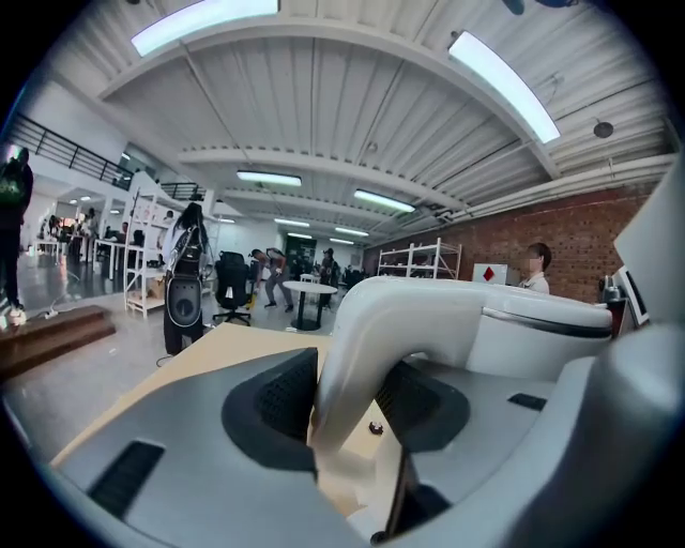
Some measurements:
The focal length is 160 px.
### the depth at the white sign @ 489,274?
1.71 metres

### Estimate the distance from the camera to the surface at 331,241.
5.57 metres

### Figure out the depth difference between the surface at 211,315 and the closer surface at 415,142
0.64 metres

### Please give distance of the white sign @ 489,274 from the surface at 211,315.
4.31 metres

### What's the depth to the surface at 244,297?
2.19 metres

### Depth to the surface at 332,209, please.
4.15 metres

